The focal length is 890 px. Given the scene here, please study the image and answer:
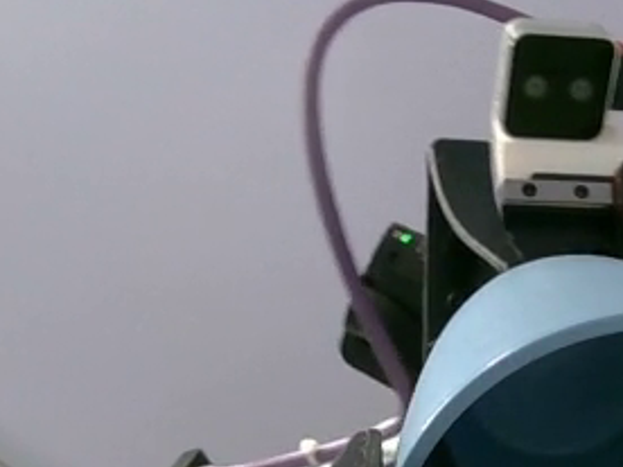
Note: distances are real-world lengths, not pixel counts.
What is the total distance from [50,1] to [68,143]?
0.395ft

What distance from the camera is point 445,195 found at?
0.982 feet

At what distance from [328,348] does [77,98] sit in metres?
0.313

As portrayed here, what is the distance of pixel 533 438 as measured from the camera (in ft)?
0.704

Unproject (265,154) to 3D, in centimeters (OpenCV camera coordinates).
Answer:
(-3.8, -6.8, 80.8)

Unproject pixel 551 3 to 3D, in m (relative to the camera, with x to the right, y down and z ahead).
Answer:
(0.200, -0.190, 0.741)

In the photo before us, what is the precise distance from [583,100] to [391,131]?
0.444 metres

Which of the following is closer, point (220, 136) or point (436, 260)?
point (436, 260)

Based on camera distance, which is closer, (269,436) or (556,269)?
(556,269)

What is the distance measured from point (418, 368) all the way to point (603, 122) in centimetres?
13.2

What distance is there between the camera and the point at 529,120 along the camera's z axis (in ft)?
1.135

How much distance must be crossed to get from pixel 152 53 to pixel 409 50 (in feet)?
0.734

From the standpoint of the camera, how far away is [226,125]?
0.811 meters

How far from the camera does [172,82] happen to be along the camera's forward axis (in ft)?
2.678

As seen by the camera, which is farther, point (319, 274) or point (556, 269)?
point (319, 274)

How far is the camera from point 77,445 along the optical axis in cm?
88.5

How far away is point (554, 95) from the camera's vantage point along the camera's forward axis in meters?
0.342

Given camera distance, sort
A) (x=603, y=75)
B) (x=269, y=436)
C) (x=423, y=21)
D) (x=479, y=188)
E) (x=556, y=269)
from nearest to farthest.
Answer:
1. (x=556, y=269)
2. (x=479, y=188)
3. (x=603, y=75)
4. (x=423, y=21)
5. (x=269, y=436)

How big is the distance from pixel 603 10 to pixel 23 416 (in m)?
0.655

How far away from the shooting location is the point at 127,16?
2.679ft

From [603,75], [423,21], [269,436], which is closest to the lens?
[603,75]

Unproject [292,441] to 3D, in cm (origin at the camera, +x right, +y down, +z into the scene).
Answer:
(-1.8, 19.7, 83.7)

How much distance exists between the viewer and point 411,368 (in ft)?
1.292
